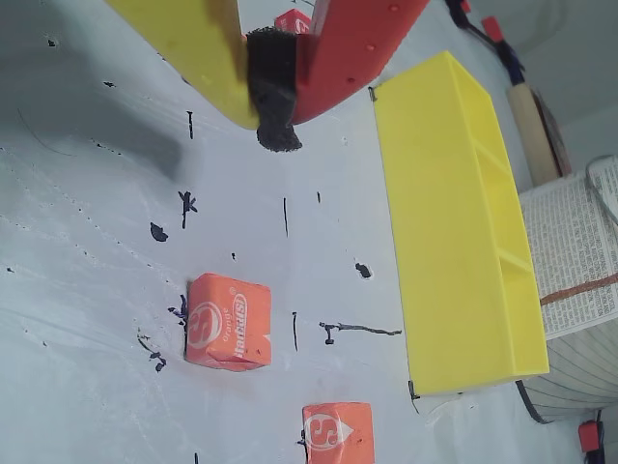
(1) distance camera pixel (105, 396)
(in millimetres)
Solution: roughly 114 mm
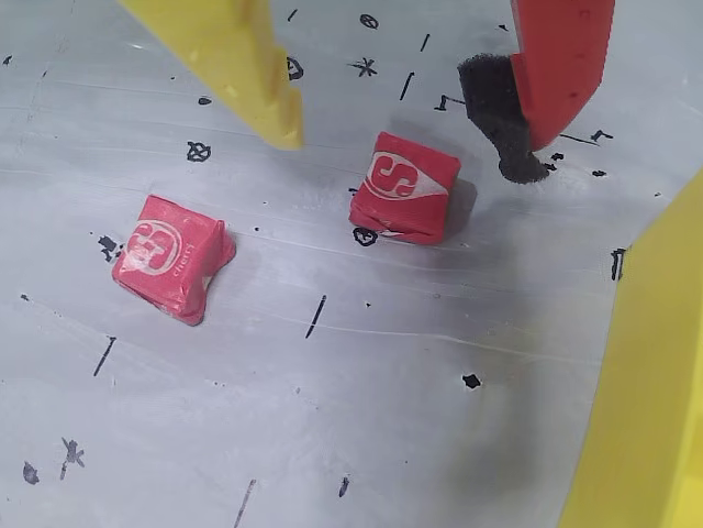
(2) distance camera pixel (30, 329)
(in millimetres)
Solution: roughly 120 mm
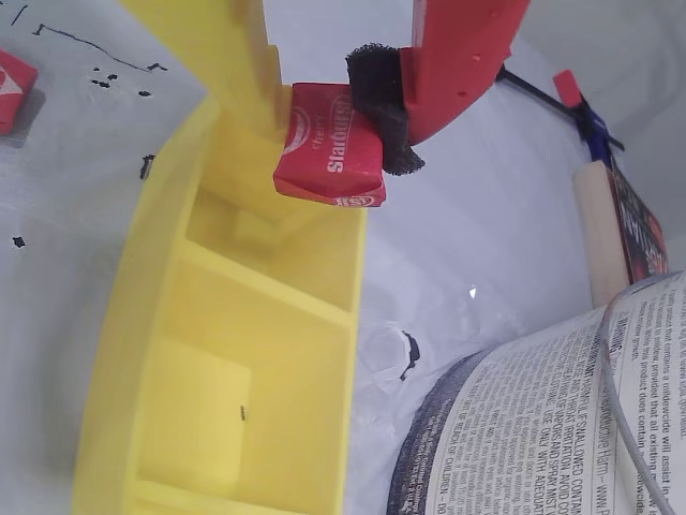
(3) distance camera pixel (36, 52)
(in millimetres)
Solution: roughly 134 mm
